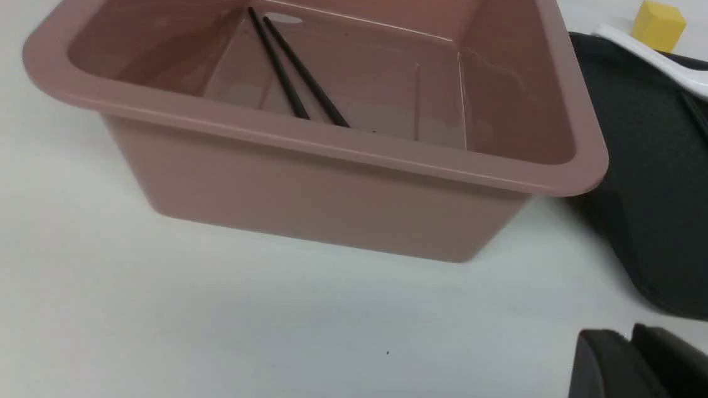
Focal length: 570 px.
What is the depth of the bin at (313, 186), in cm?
23.3
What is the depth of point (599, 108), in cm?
44.2
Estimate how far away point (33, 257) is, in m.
0.248
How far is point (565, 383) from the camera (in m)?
0.265
